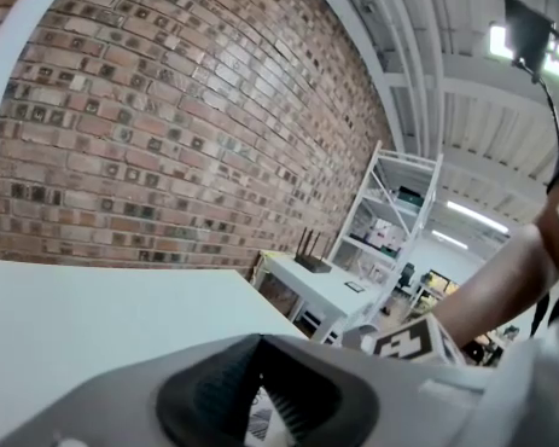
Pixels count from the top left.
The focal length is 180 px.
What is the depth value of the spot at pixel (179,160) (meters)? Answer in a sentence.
The estimated depth of the spot at pixel (179,160) from the camera is 0.606 m.
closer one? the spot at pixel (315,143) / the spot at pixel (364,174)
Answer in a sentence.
Of the spot at pixel (315,143) and the spot at pixel (364,174), the shallower in depth is the spot at pixel (315,143).
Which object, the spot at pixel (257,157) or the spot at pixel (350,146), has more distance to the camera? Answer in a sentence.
From the camera's viewpoint, the farther of the spot at pixel (257,157) and the spot at pixel (350,146) is the spot at pixel (350,146).
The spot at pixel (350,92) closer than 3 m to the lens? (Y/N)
Y
